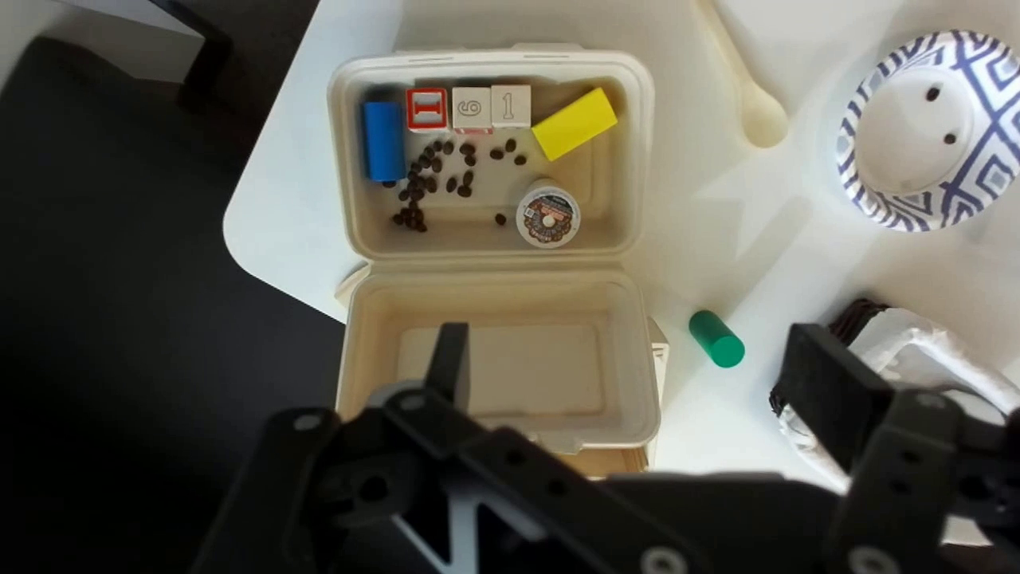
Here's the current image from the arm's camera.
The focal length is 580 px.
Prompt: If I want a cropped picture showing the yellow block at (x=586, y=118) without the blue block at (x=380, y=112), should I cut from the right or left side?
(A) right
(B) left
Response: (B)

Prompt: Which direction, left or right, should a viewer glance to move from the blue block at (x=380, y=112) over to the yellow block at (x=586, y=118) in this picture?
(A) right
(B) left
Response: (A)

